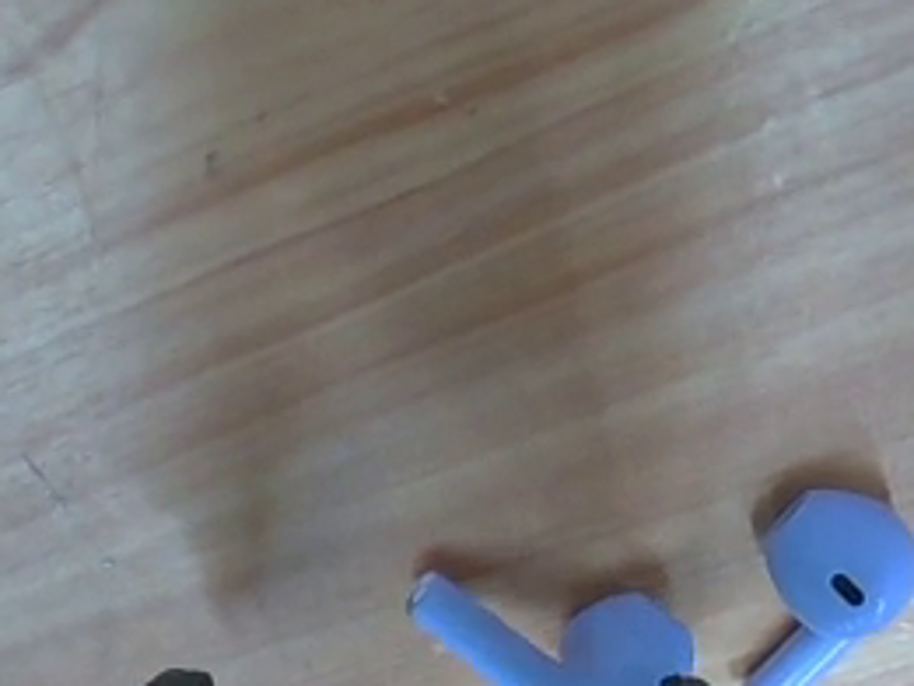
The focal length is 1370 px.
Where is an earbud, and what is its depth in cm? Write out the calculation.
Location: (628, 642)
Opposite edges: (449, 649), (690, 671)
Size in pixels = √((690 - 449)² + (671 - 649)²) = 242 px
Actual size ≈ 2.8 cm
Distance from the camera = focal length × actual size / size in pixels = 1370 × 2.8 / 242 = 15.9 cm
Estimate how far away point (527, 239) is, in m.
0.133
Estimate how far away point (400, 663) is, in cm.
16.5
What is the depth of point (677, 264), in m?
0.135
